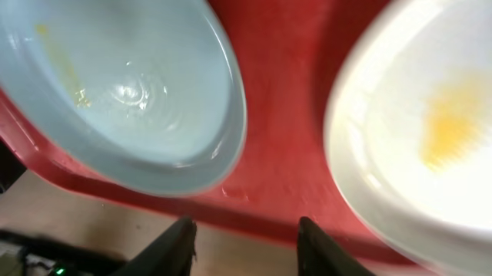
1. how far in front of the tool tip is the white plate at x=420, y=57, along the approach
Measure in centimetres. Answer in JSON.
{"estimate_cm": 5.3}
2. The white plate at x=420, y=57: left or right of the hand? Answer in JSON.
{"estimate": "right"}
